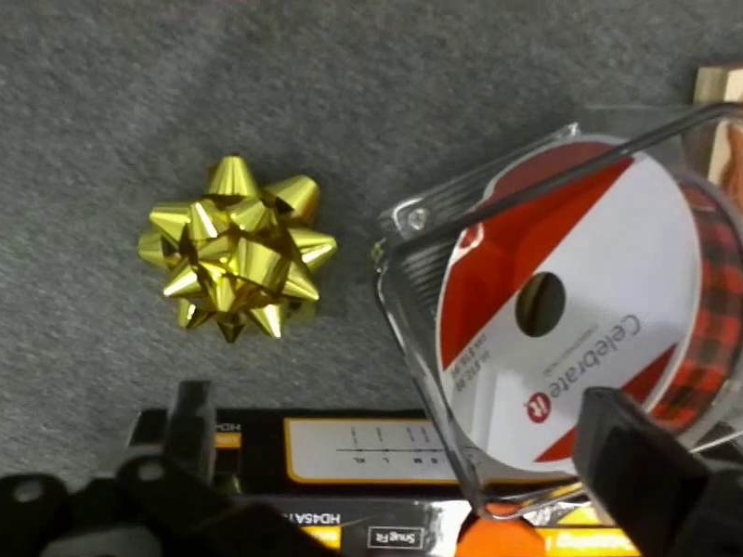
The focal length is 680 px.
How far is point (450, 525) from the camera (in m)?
0.26
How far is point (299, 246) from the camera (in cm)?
24.5
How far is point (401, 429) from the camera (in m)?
0.29
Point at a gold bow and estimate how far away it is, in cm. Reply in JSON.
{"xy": [237, 247], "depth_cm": 24.0}
